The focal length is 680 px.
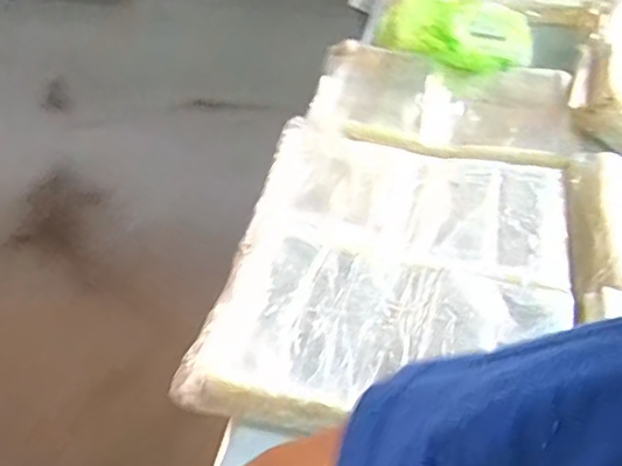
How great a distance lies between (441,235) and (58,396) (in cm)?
139.0

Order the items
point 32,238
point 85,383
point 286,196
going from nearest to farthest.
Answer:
point 286,196 → point 85,383 → point 32,238

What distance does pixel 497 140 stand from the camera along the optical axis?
989 mm

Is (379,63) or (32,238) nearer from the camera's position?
(379,63)

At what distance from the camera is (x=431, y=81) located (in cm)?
110.1

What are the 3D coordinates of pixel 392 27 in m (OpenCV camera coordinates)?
(0.156, -0.391, 1.313)

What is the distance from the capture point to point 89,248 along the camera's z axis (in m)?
2.165

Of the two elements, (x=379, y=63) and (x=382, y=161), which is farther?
(x=379, y=63)

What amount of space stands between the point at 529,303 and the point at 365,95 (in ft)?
1.396

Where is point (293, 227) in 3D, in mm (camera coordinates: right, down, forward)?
(-21, -7, 823)

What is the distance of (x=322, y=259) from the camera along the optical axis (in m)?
0.798

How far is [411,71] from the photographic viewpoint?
1109mm

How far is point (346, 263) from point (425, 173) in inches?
7.79

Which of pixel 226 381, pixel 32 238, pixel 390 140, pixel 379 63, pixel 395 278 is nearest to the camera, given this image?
pixel 226 381

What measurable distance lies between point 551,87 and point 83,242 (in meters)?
1.584

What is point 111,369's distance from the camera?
1.926 metres

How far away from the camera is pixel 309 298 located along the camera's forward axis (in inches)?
29.50

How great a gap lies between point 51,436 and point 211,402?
4.313ft

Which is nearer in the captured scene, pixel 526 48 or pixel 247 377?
pixel 247 377

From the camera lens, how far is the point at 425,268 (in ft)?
2.635

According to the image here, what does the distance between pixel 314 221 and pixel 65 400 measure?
1.298m

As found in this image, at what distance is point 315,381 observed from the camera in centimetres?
68.4

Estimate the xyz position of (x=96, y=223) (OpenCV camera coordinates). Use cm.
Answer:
(-69.1, -3.0, 219.9)
